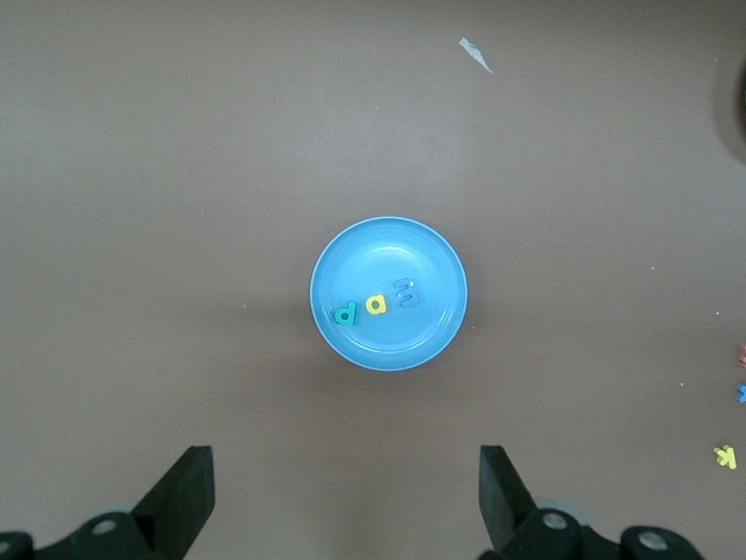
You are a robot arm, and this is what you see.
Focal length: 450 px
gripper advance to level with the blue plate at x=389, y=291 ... 42.6 cm
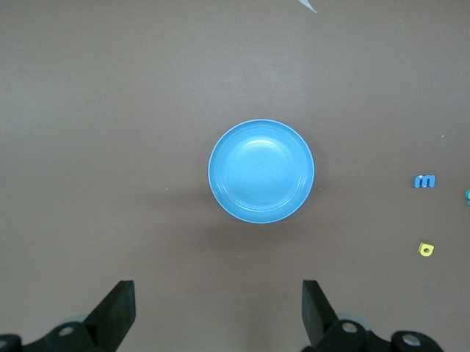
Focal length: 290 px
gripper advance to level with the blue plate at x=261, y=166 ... 38.9 cm
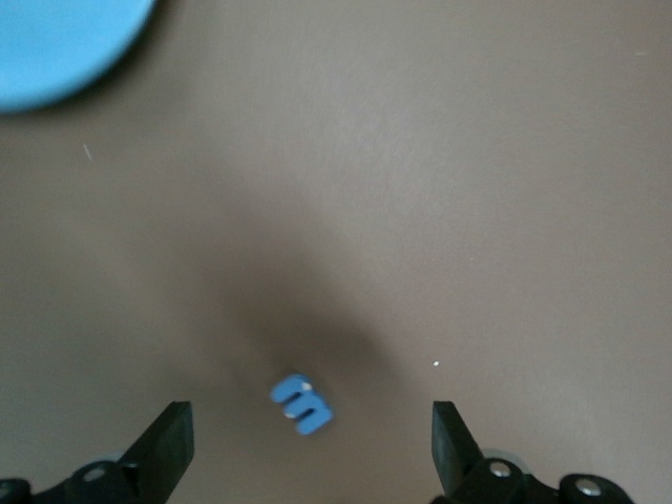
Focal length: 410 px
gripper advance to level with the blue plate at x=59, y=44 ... 6.3 cm
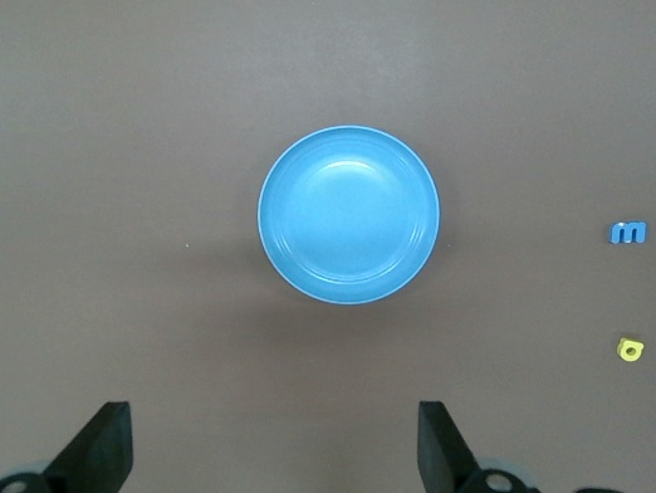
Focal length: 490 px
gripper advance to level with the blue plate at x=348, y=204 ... 38.9 cm
